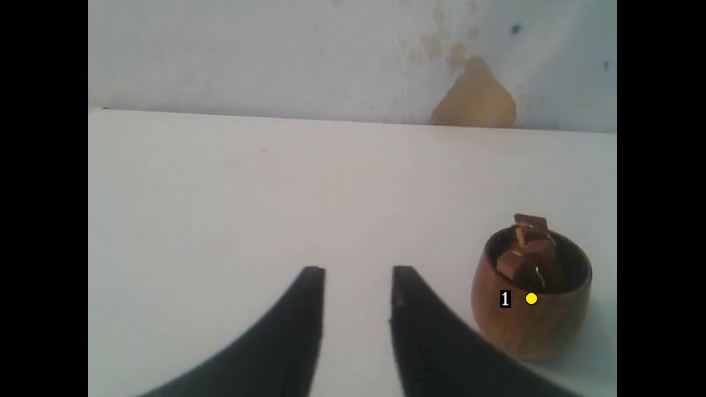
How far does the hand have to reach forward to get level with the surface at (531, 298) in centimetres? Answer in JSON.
{"result_cm": 10.3}
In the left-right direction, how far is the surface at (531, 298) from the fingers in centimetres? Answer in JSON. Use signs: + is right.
{"right_cm": 10.5}
